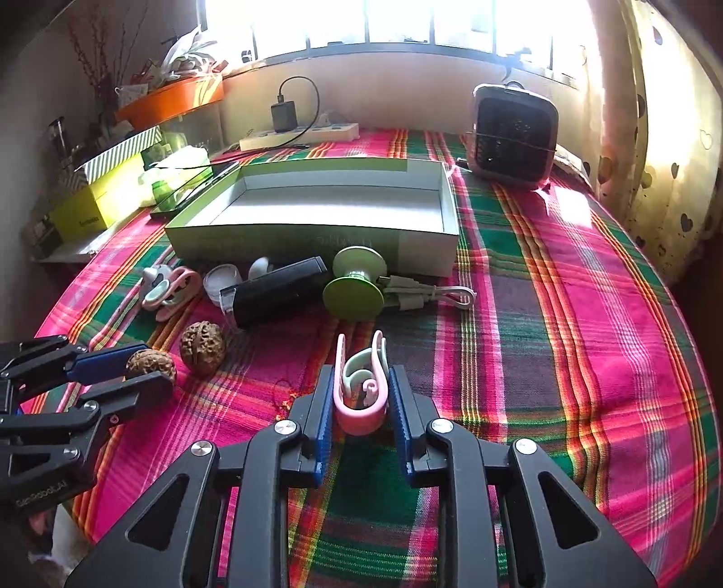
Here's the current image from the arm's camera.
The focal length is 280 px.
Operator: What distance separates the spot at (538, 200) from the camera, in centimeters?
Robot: 28.4
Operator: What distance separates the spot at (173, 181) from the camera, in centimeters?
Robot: 35.0
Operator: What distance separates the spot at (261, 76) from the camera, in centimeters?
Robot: 47.7
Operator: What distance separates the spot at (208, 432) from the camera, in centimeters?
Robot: 11.8
